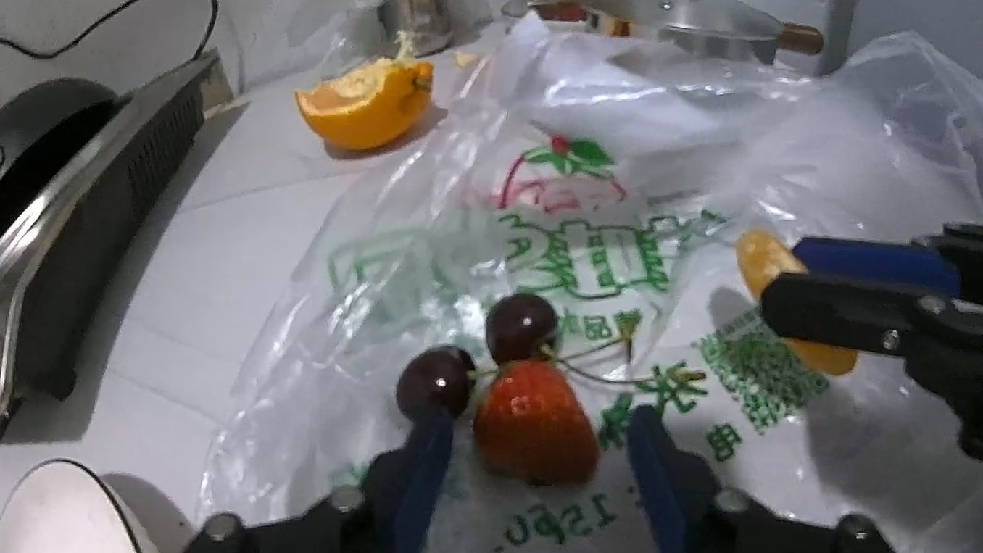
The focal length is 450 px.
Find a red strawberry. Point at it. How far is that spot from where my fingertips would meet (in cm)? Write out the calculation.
Where the fingertips would meet: pixel (535, 420), depth ≈ 13.1 cm
Red strawberry: pixel (533, 430), depth ≈ 11.7 cm
Forward = object depth - fingertip depth = 11.7 - 13.1 = -1.4 cm
Right of the fingertips ≈ -0.1 cm
Down from the fingertips ≈ -0.1 cm
Straight-line distance = √(forward² + right² + down²) = √((-1.4)² + (-0.1)² + (-0.1)²) = 1.4 cm
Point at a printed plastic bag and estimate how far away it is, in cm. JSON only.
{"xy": [597, 175], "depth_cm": 15.1}
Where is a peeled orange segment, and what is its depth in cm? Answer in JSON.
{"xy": [376, 103], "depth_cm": 23.0}
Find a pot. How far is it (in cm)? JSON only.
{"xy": [702, 22], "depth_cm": 26.2}
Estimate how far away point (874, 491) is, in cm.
11.4
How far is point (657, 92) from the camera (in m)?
0.140
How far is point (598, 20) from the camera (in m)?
0.278
